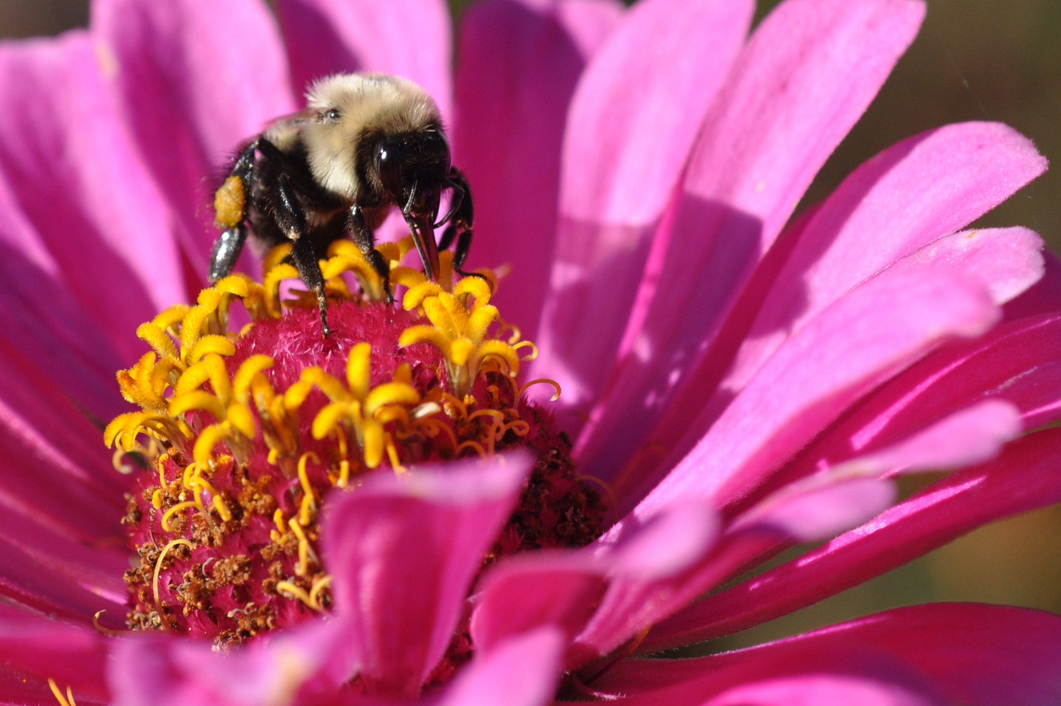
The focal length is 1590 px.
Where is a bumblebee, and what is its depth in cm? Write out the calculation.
Position in the image: (345, 179)
Edges: (218, 217), (449, 150)
Span in the image = sqrt((449 - 218)^2 + (217 - 150)^2) = 241 px
Physical span: about 1.4 cm
Distance = focal length * physical span / span in the image = 1590 * 1.4 / 241 = 9.2 cm
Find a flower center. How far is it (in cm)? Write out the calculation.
Position in the image: (317, 438)
Edges: (126, 514), (529, 349)
Span in the image = sqrt((529 - 126)^2 + (514 - 349)^2) = 435 px
Physical span: about 2.4 cm
Distance = focal length * physical span / span in the image = 1590 * 2.4 / 435 = 8.8 cm
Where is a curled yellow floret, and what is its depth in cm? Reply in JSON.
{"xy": [462, 330], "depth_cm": 9.0}
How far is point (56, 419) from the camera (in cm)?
10.4
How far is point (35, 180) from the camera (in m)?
0.110
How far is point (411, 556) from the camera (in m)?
0.067
